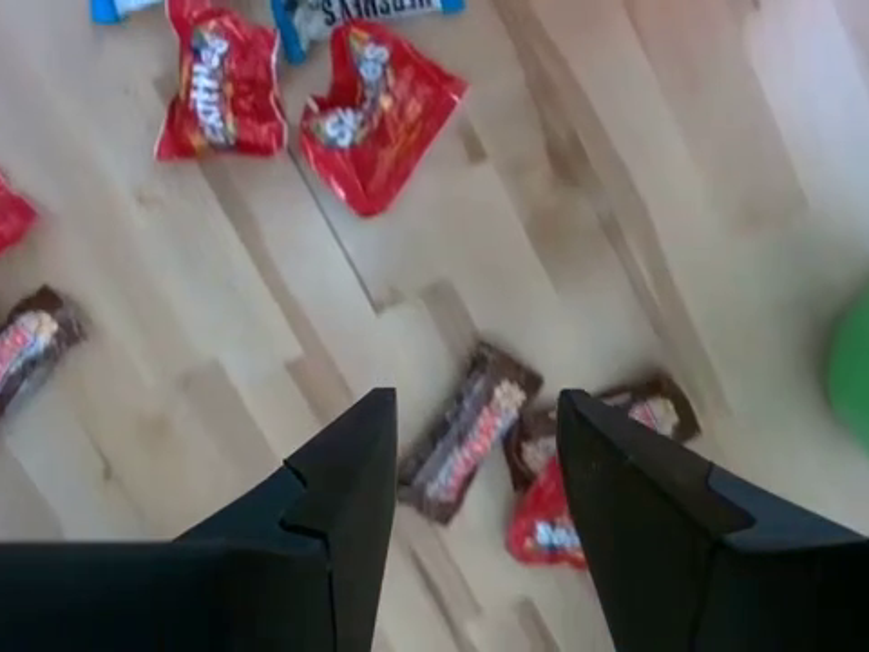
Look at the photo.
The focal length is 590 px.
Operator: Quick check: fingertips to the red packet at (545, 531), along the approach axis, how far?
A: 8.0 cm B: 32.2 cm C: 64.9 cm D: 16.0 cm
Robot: D
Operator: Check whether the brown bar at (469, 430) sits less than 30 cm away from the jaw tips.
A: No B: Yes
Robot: B
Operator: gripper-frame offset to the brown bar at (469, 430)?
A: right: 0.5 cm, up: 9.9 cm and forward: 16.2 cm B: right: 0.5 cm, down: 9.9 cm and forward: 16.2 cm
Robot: B
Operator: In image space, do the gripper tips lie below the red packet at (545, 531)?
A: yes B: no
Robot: B
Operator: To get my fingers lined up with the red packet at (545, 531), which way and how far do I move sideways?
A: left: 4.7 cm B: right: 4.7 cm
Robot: B
